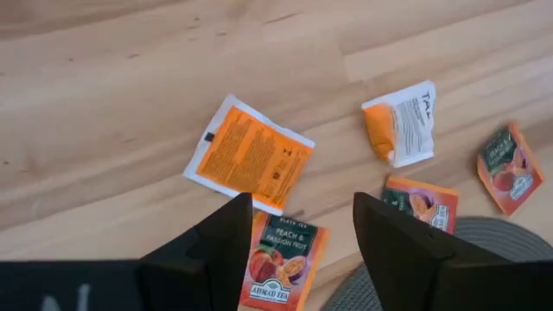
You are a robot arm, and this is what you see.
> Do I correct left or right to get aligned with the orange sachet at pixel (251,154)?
From what I can see, left.
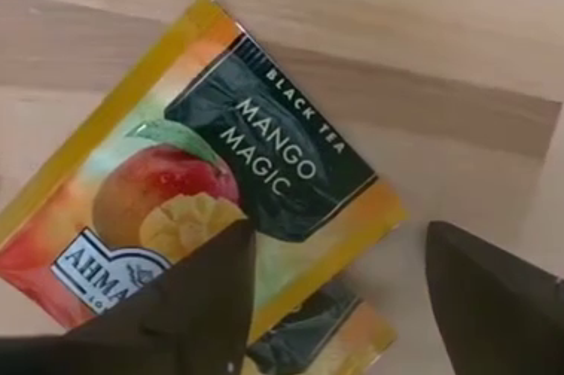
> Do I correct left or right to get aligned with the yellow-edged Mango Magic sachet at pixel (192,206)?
From what I can see, left.
